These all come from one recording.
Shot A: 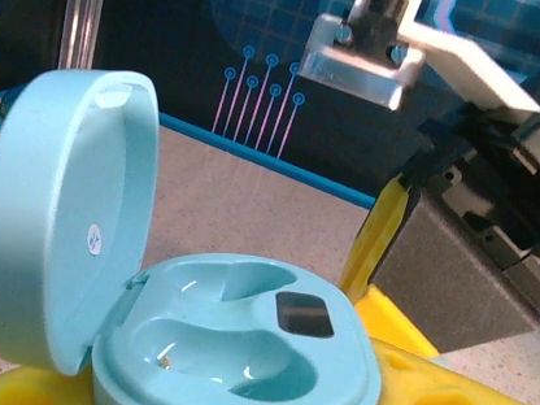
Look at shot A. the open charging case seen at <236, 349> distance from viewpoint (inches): 2.8
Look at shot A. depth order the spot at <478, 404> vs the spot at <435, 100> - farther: spot at <435, 100>
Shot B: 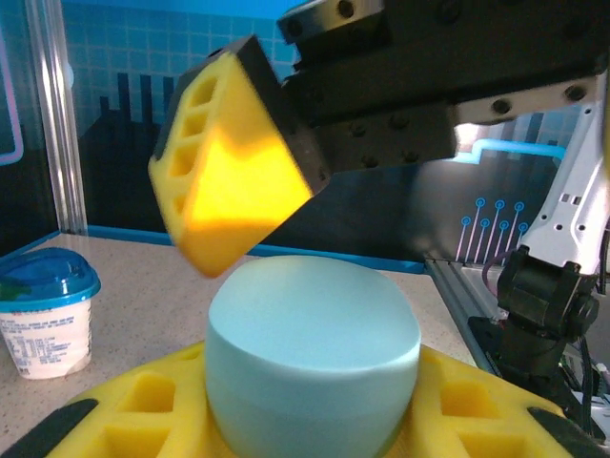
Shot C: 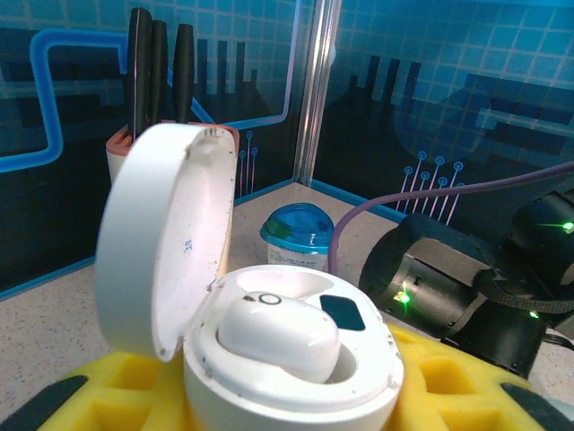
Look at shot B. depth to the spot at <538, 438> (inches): 2.1
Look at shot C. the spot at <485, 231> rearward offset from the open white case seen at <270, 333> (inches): 25.0
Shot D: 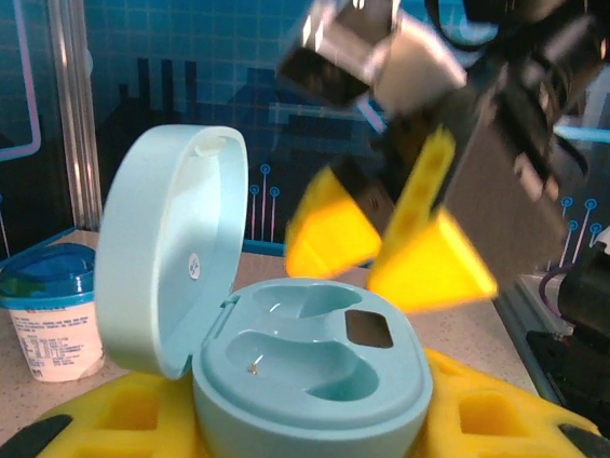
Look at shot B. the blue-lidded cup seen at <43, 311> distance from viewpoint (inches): 13.2
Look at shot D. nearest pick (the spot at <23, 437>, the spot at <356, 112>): spot at <23, 437>
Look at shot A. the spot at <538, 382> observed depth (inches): 17.8
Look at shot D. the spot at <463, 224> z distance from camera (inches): 5.0
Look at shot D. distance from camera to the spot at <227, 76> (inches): 27.4
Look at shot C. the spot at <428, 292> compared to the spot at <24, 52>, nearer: spot at <428, 292>
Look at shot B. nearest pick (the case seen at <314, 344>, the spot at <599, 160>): case seen at <314, 344>
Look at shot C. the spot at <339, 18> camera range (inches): 28.9
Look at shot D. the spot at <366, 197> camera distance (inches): 9.3
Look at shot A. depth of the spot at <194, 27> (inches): 29.1
